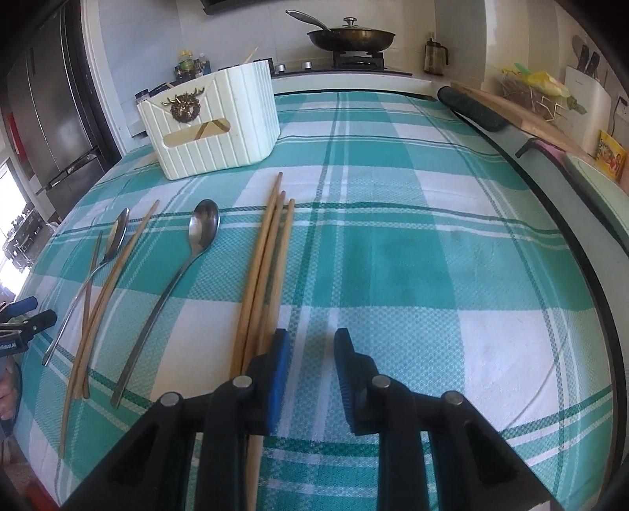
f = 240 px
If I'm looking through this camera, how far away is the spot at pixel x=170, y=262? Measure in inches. ~6.9 inches
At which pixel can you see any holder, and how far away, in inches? x=212, y=122, 8.4 inches
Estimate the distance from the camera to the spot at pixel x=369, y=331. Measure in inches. ~4.9 inches
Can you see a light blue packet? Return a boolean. False
